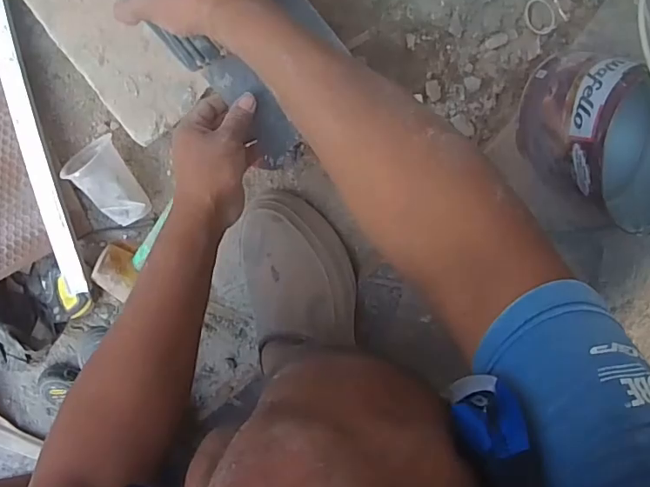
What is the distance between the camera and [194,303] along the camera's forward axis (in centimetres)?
40.1

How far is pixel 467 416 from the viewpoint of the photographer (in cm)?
23.1

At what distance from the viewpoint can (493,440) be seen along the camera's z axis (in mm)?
212

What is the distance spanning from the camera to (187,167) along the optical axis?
1.349ft

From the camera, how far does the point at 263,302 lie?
1.814 feet

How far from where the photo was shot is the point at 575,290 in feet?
0.842

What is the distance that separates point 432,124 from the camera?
302 millimetres

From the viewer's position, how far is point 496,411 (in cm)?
22.3

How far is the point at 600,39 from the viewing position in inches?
20.20
